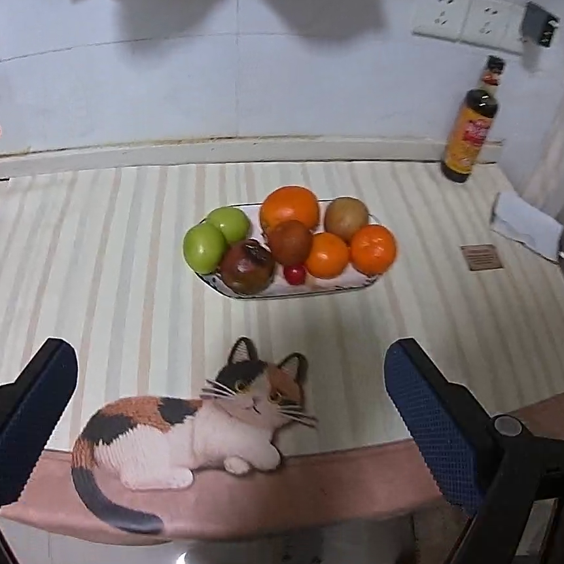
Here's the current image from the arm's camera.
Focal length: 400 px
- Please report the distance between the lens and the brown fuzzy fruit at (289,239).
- About 475 millimetres
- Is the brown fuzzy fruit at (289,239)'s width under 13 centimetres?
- Yes
